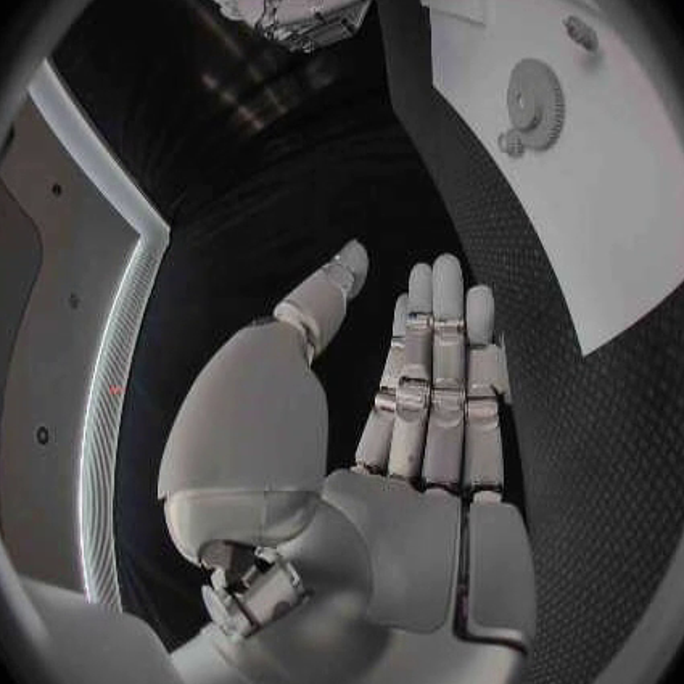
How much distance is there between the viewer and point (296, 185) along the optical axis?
118.2 cm

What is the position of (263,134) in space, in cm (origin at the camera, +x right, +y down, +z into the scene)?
(-56.2, -118.1, 123.5)

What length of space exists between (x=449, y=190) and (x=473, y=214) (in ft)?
0.306

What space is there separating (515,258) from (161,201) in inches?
90.07

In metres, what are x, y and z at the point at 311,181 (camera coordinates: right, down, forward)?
(-0.181, -0.759, 1.154)

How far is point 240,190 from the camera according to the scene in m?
1.374

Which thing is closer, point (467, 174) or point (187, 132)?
point (467, 174)

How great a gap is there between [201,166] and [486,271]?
6.298 ft

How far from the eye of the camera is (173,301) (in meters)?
1.316

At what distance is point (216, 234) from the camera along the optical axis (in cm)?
133.6

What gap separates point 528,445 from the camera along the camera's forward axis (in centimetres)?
20.5

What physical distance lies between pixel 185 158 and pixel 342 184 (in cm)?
123.7

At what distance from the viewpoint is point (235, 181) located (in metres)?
1.497

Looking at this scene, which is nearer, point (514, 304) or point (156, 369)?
point (514, 304)

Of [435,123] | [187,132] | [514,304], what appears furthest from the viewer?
[187,132]

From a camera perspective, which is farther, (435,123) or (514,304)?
(435,123)

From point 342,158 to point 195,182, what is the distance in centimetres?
122.9

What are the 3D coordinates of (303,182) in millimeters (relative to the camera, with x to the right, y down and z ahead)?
(-232, -765, 1173)

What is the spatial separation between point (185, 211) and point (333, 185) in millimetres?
1473

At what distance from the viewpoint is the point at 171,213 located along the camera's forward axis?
149.8cm

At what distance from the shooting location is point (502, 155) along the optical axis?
0.162m

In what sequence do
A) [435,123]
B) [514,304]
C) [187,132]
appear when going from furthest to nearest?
[187,132], [435,123], [514,304]

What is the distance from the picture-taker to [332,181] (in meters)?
1.101
